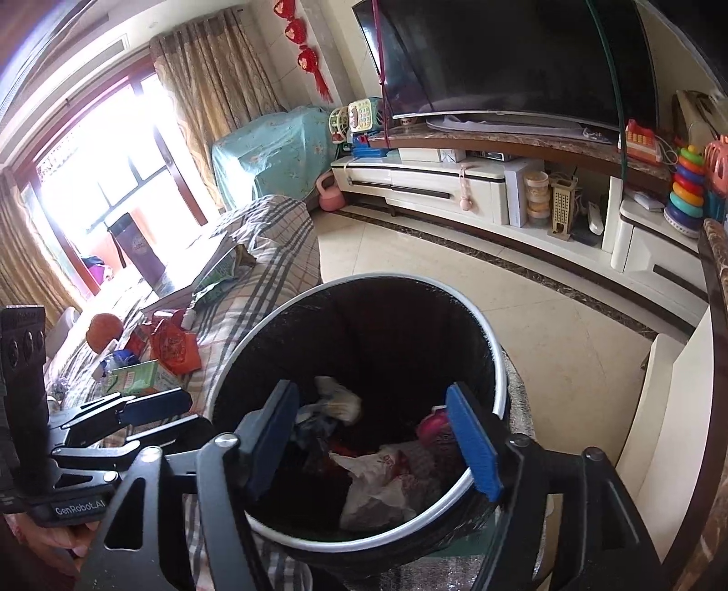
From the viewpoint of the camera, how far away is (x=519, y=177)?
2.494ft

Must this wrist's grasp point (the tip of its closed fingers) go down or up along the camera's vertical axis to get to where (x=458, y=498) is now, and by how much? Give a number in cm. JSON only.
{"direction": "down", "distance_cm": 4.2}

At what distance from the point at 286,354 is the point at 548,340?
712 millimetres

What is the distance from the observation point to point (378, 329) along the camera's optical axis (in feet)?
0.809

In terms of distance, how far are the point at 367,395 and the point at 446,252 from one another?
93.7cm

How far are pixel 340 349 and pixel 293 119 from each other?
6.242 feet

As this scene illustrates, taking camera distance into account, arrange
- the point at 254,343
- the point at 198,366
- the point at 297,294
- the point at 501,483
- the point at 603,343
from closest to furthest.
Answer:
the point at 501,483 → the point at 254,343 → the point at 198,366 → the point at 297,294 → the point at 603,343

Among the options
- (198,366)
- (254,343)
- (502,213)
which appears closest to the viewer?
(254,343)

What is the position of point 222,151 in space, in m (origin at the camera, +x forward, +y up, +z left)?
(1.694, 1.253, 1.147)

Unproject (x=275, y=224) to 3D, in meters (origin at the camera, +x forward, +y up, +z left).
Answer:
(0.519, 0.176, 0.189)

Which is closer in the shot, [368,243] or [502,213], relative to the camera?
[502,213]

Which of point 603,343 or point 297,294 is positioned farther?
point 603,343

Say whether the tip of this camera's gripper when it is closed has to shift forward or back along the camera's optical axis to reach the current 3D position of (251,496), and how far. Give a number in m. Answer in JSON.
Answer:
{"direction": "back", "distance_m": 0.069}

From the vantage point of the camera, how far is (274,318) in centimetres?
23.2

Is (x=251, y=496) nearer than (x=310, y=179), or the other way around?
(x=251, y=496)

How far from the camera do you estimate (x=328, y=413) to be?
0.244 metres

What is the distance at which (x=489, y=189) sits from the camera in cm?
85.3

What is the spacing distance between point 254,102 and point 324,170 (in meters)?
1.286

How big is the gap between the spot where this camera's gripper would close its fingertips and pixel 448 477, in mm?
117

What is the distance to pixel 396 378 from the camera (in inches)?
10.28

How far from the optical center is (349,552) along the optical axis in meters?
0.089

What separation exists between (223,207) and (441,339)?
2.554 m

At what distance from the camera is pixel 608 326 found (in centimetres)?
60.9

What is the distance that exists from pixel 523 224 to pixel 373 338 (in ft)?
2.912

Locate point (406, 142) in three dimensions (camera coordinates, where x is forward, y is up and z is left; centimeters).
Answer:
(103.7, 72.7, -15.9)

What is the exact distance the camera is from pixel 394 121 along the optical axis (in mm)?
1230

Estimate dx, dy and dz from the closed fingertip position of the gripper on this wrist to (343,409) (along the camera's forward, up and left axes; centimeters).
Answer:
(11.9, -5.4, 2.5)
